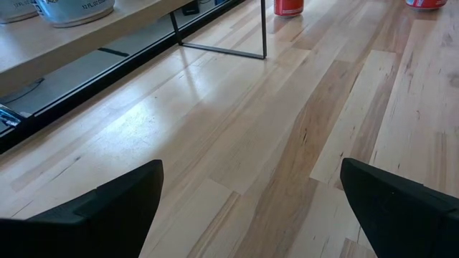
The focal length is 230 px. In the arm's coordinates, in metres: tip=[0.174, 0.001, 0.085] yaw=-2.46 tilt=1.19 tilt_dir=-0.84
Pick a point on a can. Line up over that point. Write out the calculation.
Can: pixel (66, 13)
Going straight down, the gripper lands at: (259, 254)
Offset right in the image ≈ -0.128 m
Offset up in the image ≈ 0.115 m
Image right, in the arm's axes = (cos(yaw), sin(yaw)) = (cos(-2.46), sin(-2.46)) = (-0.777, -0.630)
Image up, in the arm's axes = (-sin(yaw), cos(yaw)) = (0.630, -0.777)
Move = offset right × image right + offset up × image up = -0.128 × (-0.777, -0.630) + 0.115 × (0.630, -0.777) = (0.172, -0.009) m
New position = tip + move = (0.174, 0.001) + (0.172, -0.009) = (0.346, -0.008) m
Length of the move = √(0.172² + (-0.009)²) = 0.172 m
Lined up before moving (within 0.02 m)? 0.172 ≥ 0.02, so no
